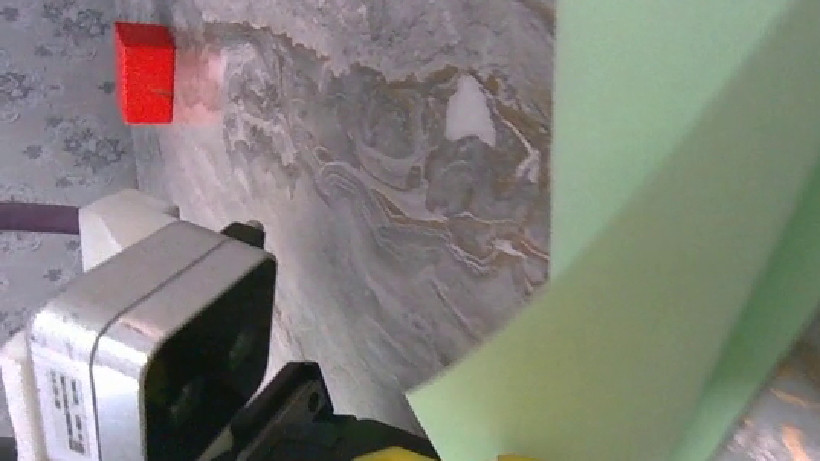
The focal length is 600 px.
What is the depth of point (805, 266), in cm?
9.4
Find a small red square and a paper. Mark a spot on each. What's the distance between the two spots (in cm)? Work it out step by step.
Small red square: at (144, 48), depth ≈ 37.7 cm
Paper: at (721, 29), depth ≈ 9.9 cm
Offset in the image plane ≈ 27.8 cm
Depth offset = 37.7 − 9.9 = 27.8 cm
Total distance = √(offset in the image plane² + depth offset²) = √(27.8² + 27.8²) = 39.3 cm
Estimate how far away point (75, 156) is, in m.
0.552
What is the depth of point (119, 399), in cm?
10.4
